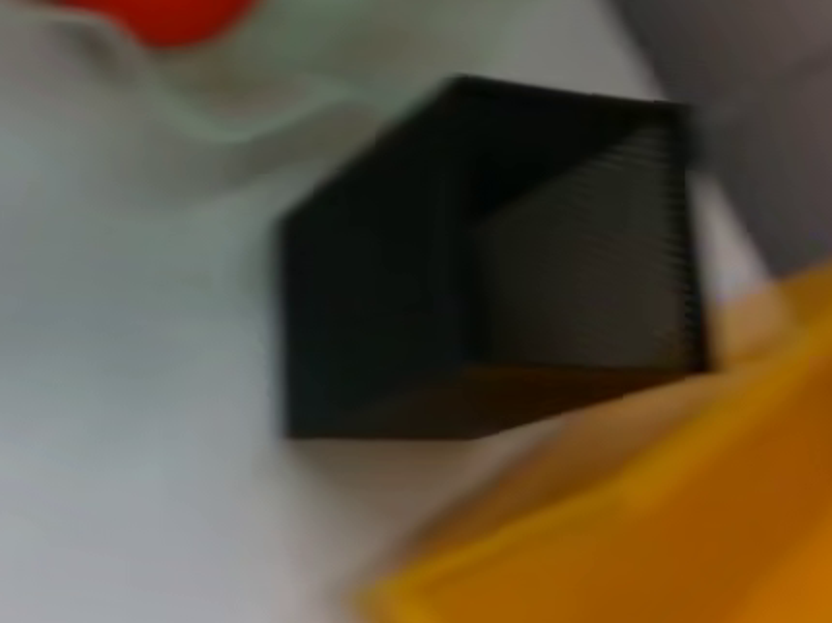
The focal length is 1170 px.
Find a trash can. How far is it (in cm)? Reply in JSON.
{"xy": [714, 571], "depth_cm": 40.2}
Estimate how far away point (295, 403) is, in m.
0.354
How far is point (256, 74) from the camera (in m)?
0.388
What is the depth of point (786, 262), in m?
0.511
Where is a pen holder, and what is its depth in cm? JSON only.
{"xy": [482, 266], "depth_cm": 39.0}
